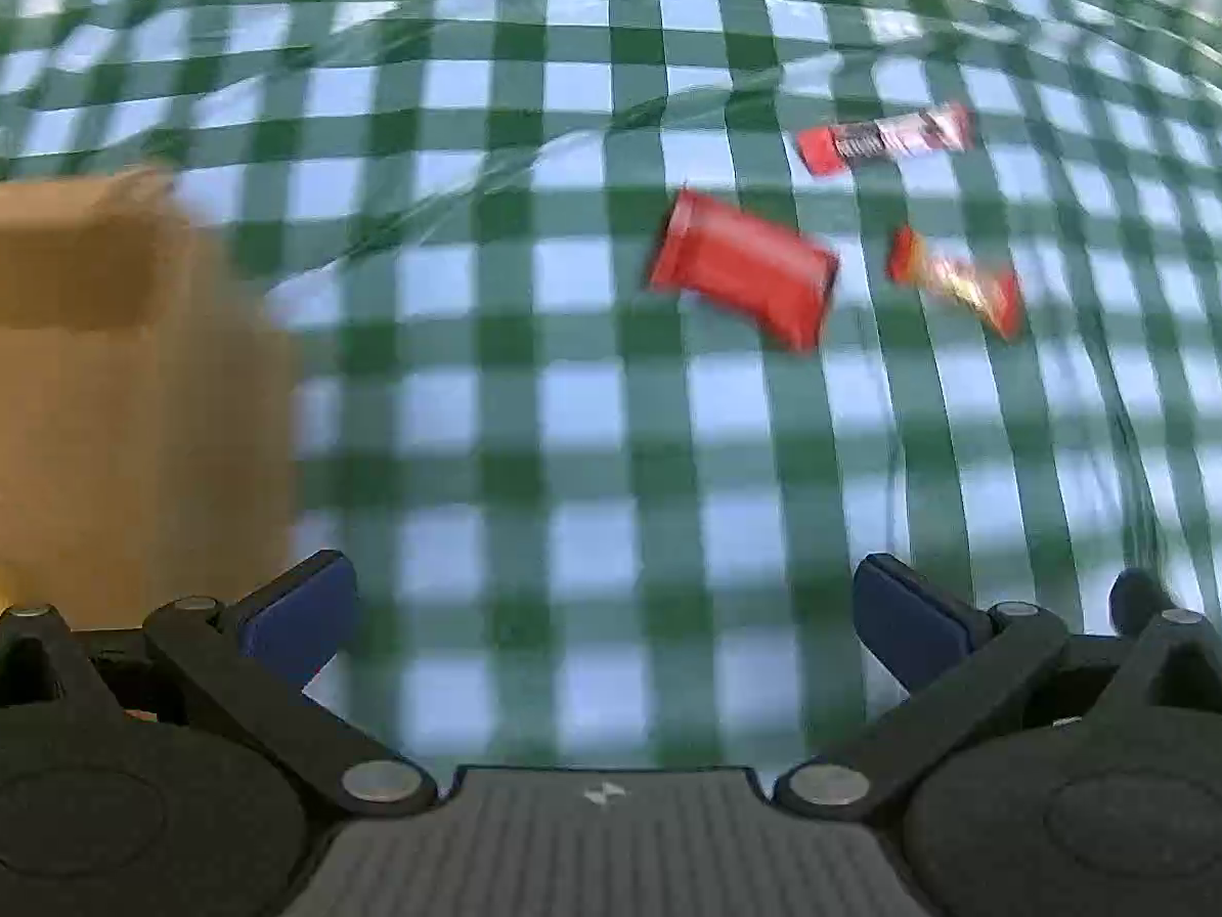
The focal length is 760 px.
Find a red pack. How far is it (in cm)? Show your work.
Pixel: (753, 265)
Opposite edges: (665, 234), (827, 304)
Size in the image = sqrt((827 - 665)**2 + (304 - 234)**2) = 176 px
Actual size ~ 7.8 cm
Depth = focal length * actual size / size in the image = 760 * 7.8 / 176 = 33.7 cm
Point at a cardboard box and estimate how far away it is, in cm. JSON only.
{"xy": [43, 367], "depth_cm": 26.0}
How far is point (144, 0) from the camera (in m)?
0.353
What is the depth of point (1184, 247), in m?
0.368
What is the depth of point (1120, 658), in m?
0.078
